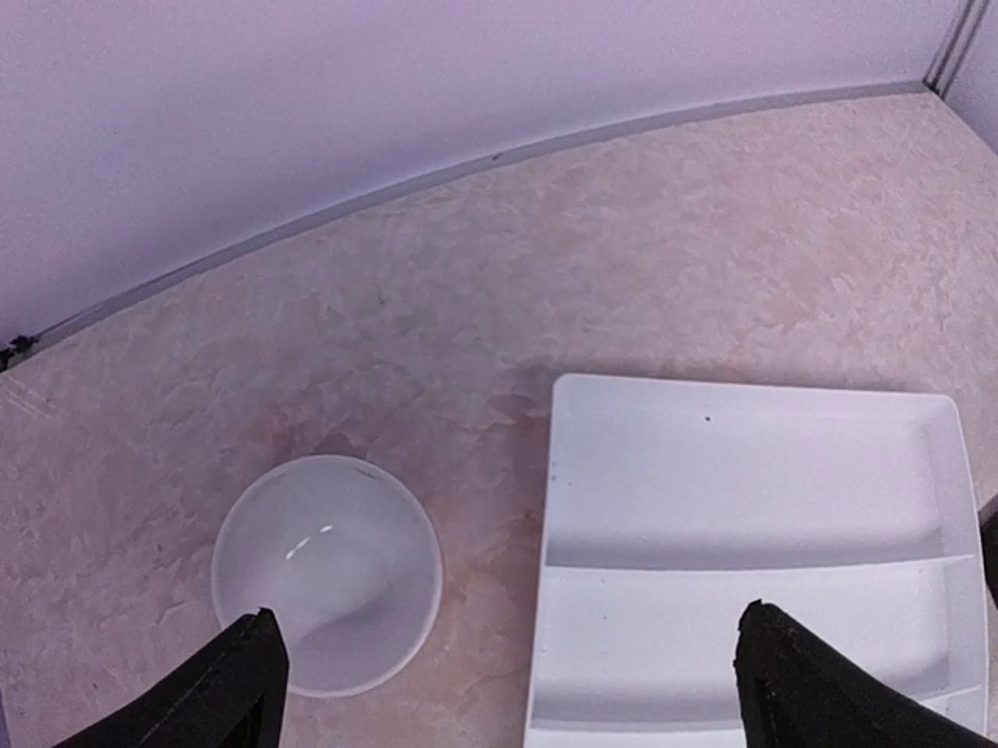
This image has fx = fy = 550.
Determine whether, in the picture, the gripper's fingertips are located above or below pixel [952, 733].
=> above
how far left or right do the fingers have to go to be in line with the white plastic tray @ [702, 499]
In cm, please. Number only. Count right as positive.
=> +11.4
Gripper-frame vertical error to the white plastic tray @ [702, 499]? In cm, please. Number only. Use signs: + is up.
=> -10.5
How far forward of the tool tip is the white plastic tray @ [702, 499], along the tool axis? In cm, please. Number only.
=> 16.9
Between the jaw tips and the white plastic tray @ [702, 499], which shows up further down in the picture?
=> the jaw tips
